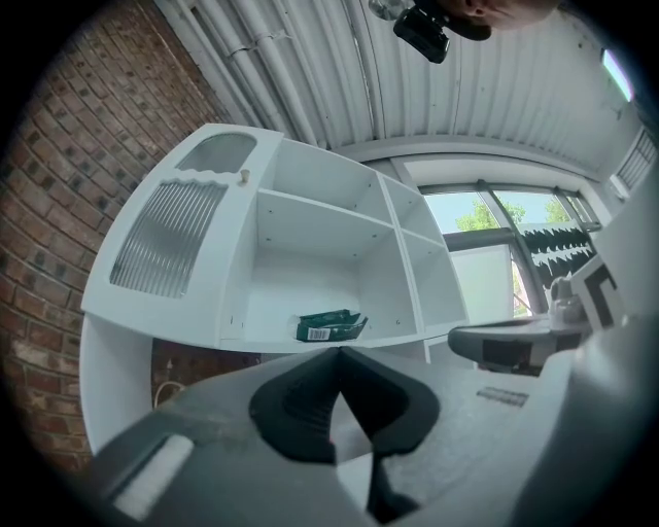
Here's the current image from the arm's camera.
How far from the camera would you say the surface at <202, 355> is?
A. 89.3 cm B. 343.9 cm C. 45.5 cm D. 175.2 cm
C
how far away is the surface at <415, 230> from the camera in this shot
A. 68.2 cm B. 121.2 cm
A
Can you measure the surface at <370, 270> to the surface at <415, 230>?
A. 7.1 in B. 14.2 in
B
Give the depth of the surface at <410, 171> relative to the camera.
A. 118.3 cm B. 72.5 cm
A
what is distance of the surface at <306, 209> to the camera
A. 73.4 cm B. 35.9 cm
B
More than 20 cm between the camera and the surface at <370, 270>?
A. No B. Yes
B
